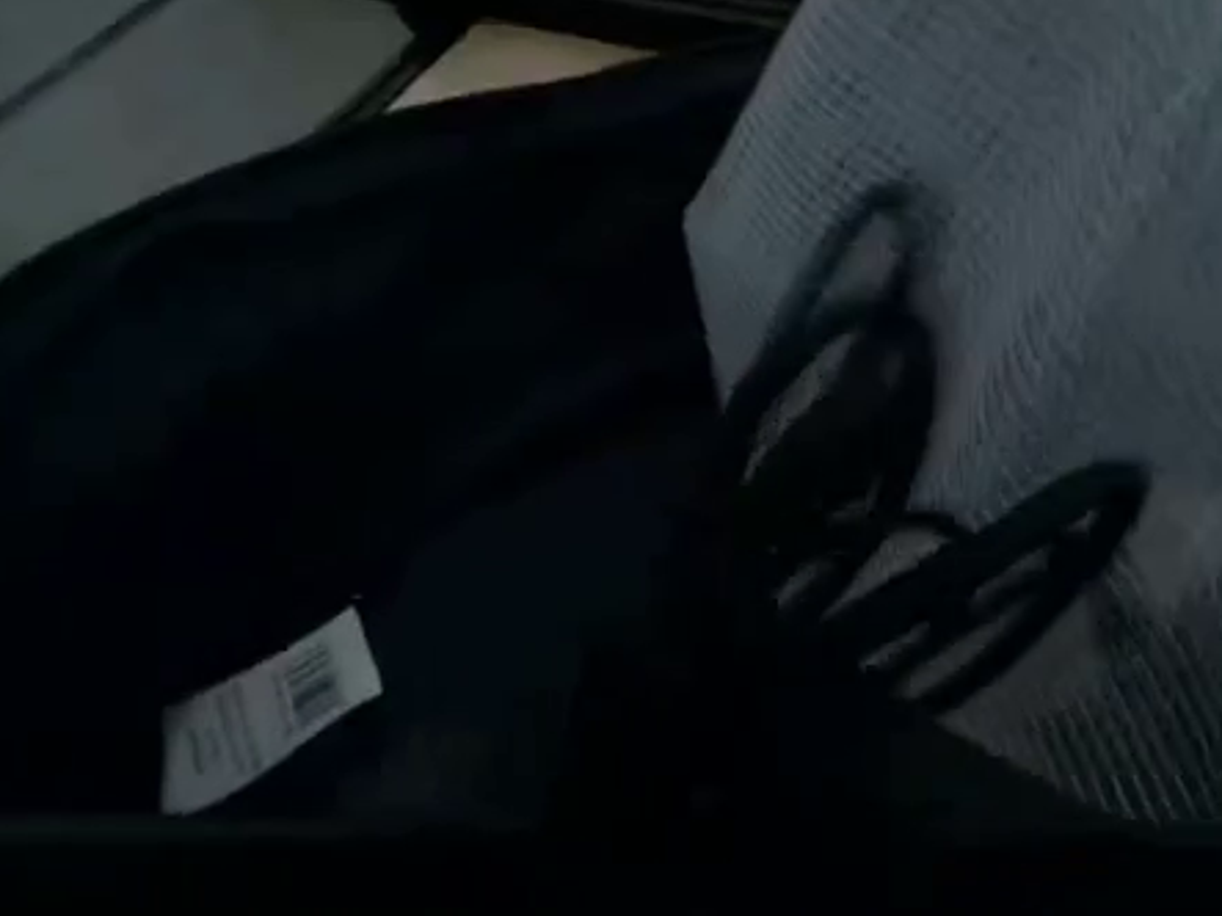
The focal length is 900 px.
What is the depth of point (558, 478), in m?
0.235
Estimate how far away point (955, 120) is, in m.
0.130
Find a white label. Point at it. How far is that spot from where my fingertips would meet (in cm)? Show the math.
Where the fingertips would meet: pixel (651, 635), depth ≈ 10.9 cm
White label: pixel (271, 713), depth ≈ 20.8 cm
Ahead = object depth - fingertip depth = 20.8 - 10.9 = 9.9 cm
Right of the fingertips ≈ -7.9 cm
Down from the fingertips ≈ 3.5 cm
Straight-line distance = sqrt(ahead^2 + right^2 + down^2) = sqrt(9.9^2 + (-7.9)^2 + 3.5^2) = 13.1 cm
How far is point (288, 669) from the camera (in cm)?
21.2
